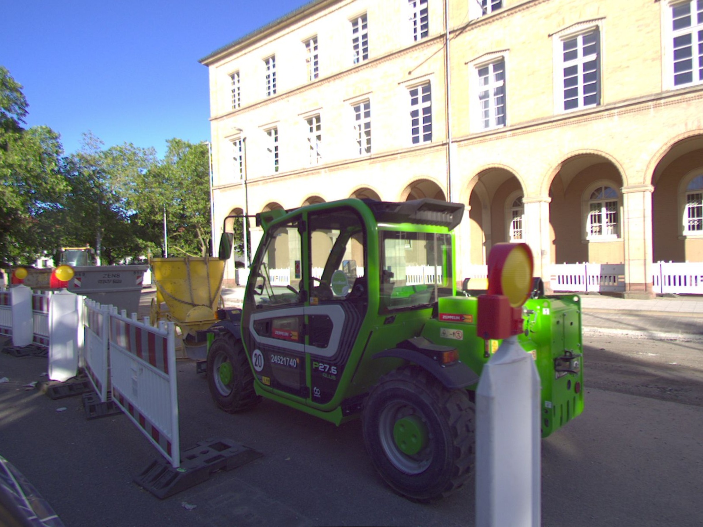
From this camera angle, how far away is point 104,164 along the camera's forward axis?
134 ft

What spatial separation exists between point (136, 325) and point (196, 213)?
35.6 metres

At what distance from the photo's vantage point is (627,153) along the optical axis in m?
13.3

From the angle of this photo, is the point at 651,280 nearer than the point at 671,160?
Yes

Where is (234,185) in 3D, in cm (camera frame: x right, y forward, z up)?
(-679, 2560, 436)

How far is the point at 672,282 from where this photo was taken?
49.6 ft

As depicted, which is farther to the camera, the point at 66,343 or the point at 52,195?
the point at 52,195

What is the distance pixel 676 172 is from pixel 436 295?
16.1m

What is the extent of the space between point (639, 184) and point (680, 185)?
10.8ft

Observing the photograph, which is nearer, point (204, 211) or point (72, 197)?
point (72, 197)

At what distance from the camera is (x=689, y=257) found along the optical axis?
1484cm

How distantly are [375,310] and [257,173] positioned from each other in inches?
854

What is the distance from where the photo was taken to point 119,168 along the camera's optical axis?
4265 centimetres

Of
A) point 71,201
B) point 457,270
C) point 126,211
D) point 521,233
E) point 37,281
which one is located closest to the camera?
point 521,233

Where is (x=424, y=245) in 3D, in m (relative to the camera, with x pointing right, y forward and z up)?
(0.54, 3.24, 0.13)

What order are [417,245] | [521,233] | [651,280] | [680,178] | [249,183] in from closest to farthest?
[521,233], [417,245], [651,280], [680,178], [249,183]

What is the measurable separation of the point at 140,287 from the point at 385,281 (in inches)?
434

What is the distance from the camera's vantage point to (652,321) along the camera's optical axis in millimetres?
10088

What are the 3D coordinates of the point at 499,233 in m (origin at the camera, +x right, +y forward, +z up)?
(0.46, 1.36, 0.09)

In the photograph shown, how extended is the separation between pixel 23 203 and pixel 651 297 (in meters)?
36.1

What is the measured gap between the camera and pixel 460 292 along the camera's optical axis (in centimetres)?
356

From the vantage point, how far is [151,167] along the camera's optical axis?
42066 mm

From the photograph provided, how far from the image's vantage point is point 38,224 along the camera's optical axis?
138 ft
